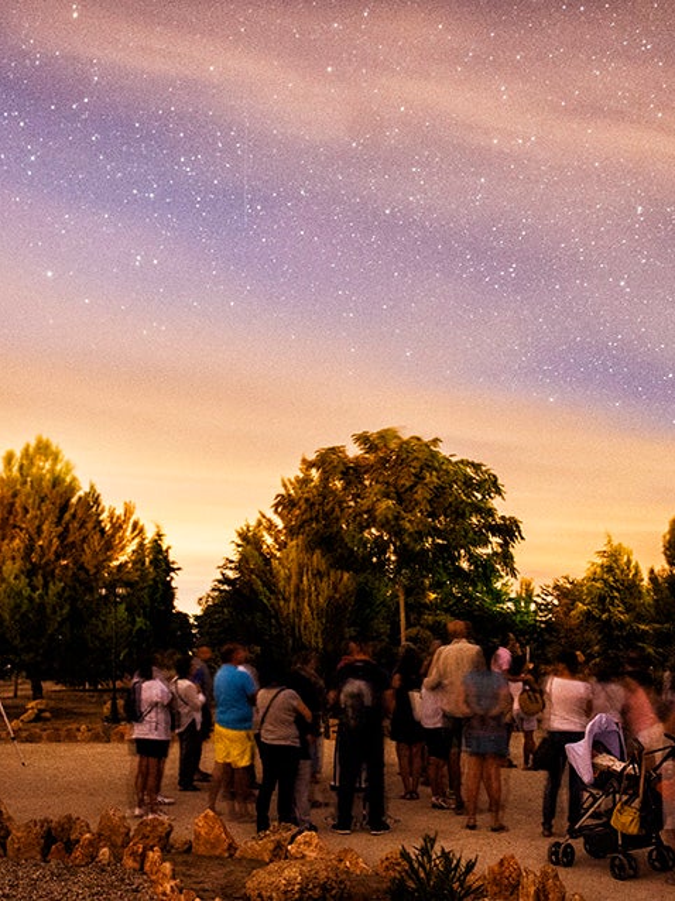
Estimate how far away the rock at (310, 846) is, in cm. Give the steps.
Edge pixels: (286, 849), (328, 850)
True size ≈ 36.6 cm
Size in the image = √((328 − 286)² + (850 − 849)²) = 42 px
Focal length ≈ 1160 px
Depth = focal length × true size ÷ size in the image = 1160 × 36.6 ÷ 42 = 1010.9 cm
